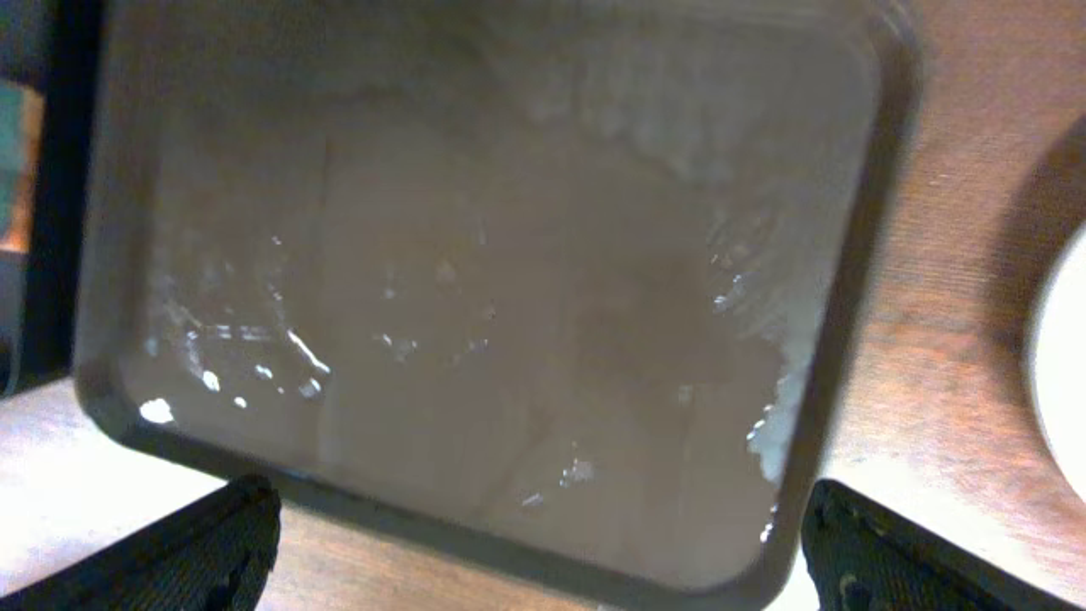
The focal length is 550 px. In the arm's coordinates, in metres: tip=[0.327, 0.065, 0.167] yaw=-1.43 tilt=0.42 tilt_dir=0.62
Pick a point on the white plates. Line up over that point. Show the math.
White plates: pixel (1069, 364)
Going straight down, the gripper lands at: (613, 353)
Error right in the picture ≈ 0.188 m
Error up in the picture ≈ 0.004 m
Picture right, in the arm's axes = (cos(yaw), sin(yaw)) = (cos(-1.43), sin(-1.43)) = (0.140, -0.990)
Picture up, in the arm's axes = (-sin(yaw), cos(yaw)) = (0.990, 0.140)
Move = error right · picture right + error up · picture up = 0.188 · (0.140, -0.990) + 0.004 · (0.990, 0.140) = (0.030, -0.186) m
Goal = tip + move = (0.327, 0.065) + (0.030, -0.186) = (0.357, -0.121) m
Length of the move = √(0.030² + (-0.186)²) = 0.188 m
Lined up before moving (within 0.02 m)? 0.188 ≥ 0.02, so no
